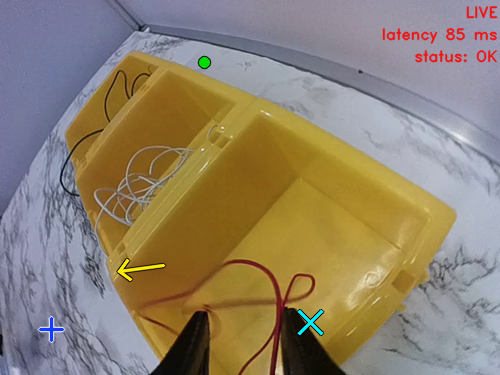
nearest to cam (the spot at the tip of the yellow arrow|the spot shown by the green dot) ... the spot at the tip of the yellow arrow
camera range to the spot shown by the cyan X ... 15.6 centimeters
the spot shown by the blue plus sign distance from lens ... 27.3 centimeters
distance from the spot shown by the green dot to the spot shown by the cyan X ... 33.3 centimeters
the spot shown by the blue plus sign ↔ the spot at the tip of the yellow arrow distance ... 28.0 centimeters
